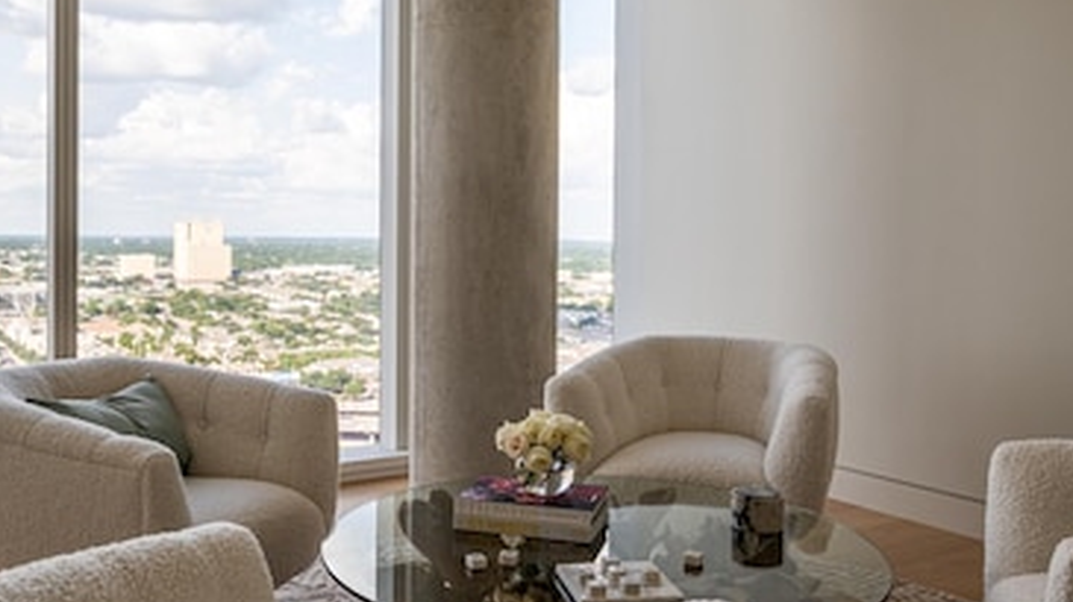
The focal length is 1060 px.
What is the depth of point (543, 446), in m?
2.604
